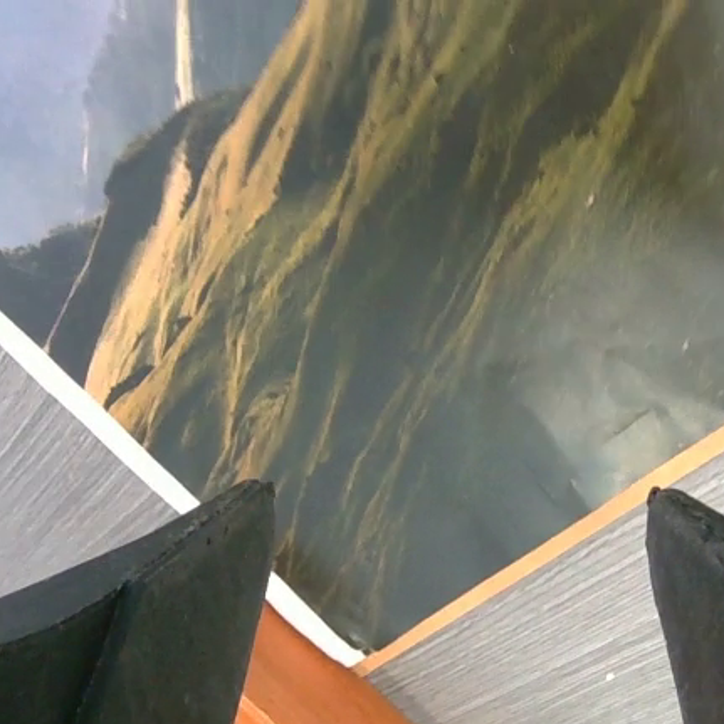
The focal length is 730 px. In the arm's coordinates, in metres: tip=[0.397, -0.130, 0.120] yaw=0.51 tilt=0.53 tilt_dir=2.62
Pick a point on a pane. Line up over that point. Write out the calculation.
Pane: at (424, 247)
Where the gripper would land: (551, 340)
Error right in the picture ≈ -0.043 m
Error up in the picture ≈ 0.029 m
Picture right, in the arm's axes = (cos(yaw), sin(yaw)) = (cos(0.51), sin(0.51)) = (0.873, 0.488)
Picture up, in the arm's axes = (-sin(yaw), cos(yaw)) = (-0.488, 0.873)
Move = error right × picture right + error up × picture up = -0.043 × (0.873, 0.488) + 0.029 × (-0.488, 0.873) = (-0.052, 0.004) m
Goal = tip + move = (0.397, -0.130) + (-0.052, 0.004) = (0.345, -0.126) m
Length of the move = √((-0.052)² + 0.004²) = 0.052 m
Lined up to begin with (within 0.02 m)? 0.052 ≥ 0.02, so no
